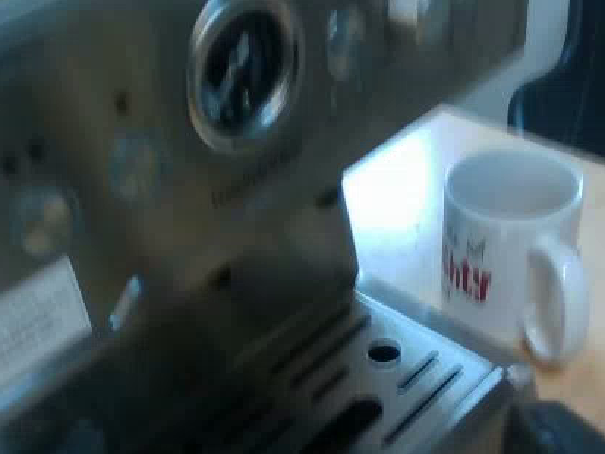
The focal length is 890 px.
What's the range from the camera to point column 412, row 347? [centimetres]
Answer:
48.8 cm.
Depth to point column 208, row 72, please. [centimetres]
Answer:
25.1 cm.
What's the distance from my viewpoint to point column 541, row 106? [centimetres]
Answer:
131.0 cm.
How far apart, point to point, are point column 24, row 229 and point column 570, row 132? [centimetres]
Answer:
113.8 cm.
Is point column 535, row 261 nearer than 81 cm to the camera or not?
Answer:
Yes.
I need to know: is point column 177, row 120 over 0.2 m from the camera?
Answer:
Yes.
